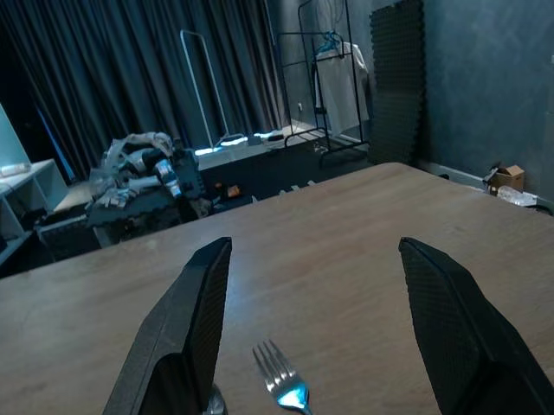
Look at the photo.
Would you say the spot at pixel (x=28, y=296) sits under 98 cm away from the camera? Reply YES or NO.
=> YES
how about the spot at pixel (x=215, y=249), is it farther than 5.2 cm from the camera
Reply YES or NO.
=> YES
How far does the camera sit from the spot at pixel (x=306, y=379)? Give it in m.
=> Estimated at 0.248 m.
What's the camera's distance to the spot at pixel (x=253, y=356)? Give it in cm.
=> Approximately 27.8 cm.
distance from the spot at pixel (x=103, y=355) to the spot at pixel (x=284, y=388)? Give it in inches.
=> About 7.1 in, straight-line.
